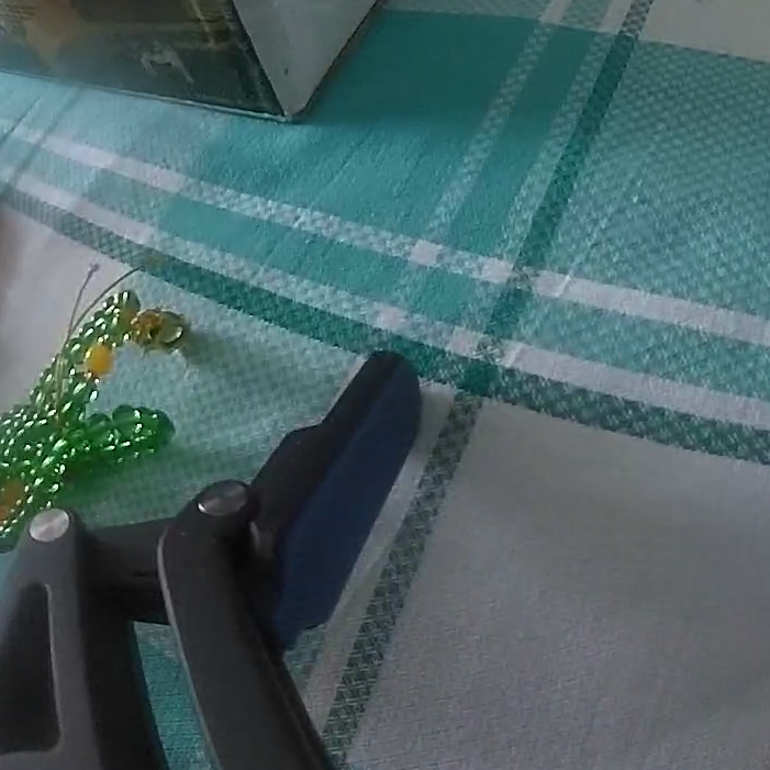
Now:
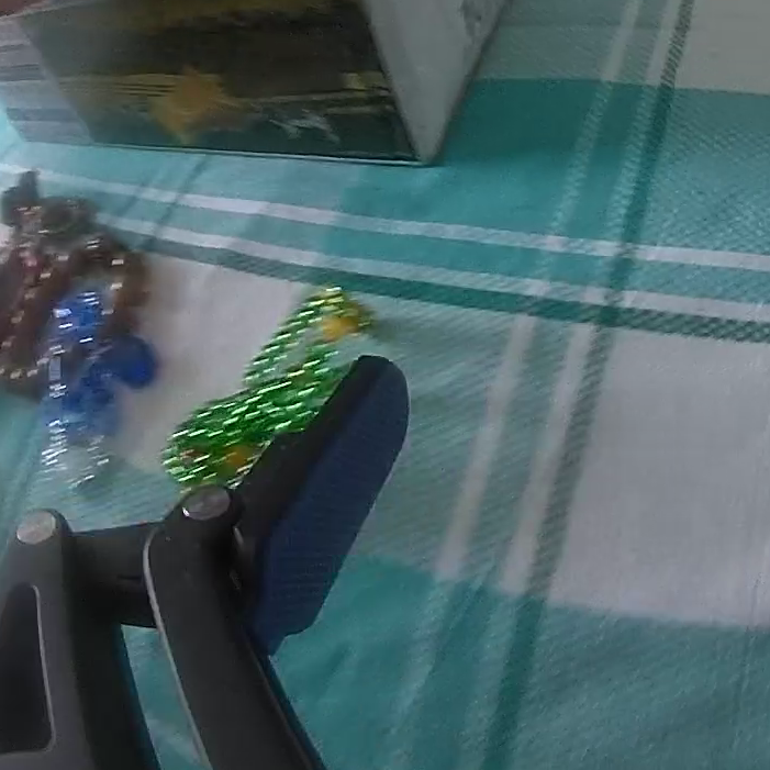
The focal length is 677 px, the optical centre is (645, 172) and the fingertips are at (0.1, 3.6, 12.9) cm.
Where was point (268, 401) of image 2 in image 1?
[45, 430]
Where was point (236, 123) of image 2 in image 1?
[97, 54]
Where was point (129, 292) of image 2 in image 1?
out of view
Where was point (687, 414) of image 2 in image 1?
[567, 549]
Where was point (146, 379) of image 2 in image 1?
out of view
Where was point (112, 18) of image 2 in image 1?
out of view
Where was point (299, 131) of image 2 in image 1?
[154, 67]
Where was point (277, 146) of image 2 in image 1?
[141, 83]
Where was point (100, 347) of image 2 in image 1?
out of view
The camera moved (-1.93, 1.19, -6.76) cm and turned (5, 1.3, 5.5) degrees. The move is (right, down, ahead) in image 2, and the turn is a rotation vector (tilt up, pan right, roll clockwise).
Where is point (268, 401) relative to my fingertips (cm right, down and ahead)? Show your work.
In image 1: (45, 430)
Lens distortion: too large to triangulate
Depth by eye ≈ 14.8 cm
Right of the camera ≈ -9.7 cm
Down from the camera ≈ 5.9 cm
Offset = (right, down, depth) - fingertips = (-9.7, 5.9, 14.8) - (0.1, 3.6, 12.9) = (-9.8, 2.3, 1.9) cm
Would closing now pinch that exact spot? no
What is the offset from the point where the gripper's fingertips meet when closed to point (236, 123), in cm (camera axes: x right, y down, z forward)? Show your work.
In image 1: (97, 54)
Lens distortion: too large to triangulate
Depth by eye ≈ 21.9 cm
Right of the camera ≈ -15.2 cm
Down from the camera ≈ -1.8 cm
Offset = (right, down, depth) - fingertips = (-15.2, -1.8, 21.9) - (0.1, 3.6, 12.9) = (-15.3, -5.4, 9.0) cm
Would closing now pinch that exact spot? no
